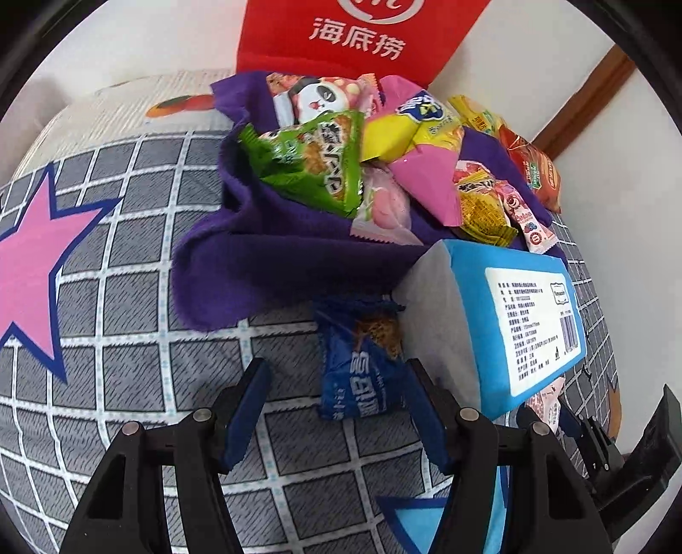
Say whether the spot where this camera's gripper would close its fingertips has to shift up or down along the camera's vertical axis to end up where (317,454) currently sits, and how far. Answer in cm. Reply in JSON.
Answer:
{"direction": "down", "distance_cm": 4.2}

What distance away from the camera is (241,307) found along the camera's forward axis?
0.120m

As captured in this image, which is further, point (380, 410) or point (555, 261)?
point (555, 261)

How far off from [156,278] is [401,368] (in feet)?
0.450

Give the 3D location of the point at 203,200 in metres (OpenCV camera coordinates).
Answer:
(-0.083, -0.060, 0.141)

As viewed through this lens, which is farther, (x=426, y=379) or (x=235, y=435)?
(x=426, y=379)

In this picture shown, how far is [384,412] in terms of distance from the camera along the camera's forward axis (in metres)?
0.128

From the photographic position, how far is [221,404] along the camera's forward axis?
0.078m

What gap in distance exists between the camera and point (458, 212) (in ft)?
0.533

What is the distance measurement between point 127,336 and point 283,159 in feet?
0.393

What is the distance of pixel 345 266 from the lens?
123 mm

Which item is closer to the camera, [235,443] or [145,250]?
[235,443]

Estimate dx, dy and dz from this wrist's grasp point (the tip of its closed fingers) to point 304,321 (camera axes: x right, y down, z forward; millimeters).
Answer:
(-17, -21, 5)

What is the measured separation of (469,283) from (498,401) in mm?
54

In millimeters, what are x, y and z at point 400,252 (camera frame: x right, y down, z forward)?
(32, -22, 127)

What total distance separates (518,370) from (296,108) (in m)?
0.200

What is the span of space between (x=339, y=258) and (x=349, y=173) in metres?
0.062

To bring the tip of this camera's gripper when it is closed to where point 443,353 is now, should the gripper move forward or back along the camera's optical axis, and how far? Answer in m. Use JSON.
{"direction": "back", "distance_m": 0.018}

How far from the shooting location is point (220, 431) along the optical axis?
0.066m

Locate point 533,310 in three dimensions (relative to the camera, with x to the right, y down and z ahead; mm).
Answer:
(110, 8, 116)

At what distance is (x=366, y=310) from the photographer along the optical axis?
0.454ft

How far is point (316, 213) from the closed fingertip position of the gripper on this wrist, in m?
0.093

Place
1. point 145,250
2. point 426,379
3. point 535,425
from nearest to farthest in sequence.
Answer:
point 535,425 → point 426,379 → point 145,250

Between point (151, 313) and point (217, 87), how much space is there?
0.629 ft

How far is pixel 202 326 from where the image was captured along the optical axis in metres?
0.114

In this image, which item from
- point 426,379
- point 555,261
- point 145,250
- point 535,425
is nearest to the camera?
point 535,425

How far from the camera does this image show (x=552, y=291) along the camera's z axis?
13.1cm
